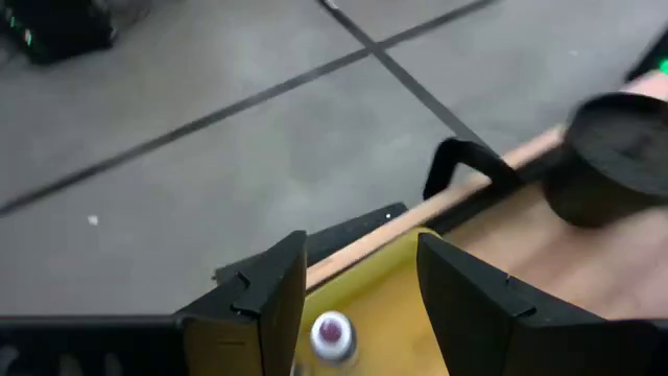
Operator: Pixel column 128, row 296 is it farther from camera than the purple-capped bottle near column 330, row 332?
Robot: yes
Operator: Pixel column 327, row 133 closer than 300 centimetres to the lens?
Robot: yes
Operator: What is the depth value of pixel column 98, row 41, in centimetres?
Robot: 189.7 centimetres
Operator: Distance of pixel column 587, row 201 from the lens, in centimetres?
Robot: 32.7 centimetres
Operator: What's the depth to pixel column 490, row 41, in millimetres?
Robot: 1768 millimetres
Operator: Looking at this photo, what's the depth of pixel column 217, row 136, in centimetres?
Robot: 159.2 centimetres
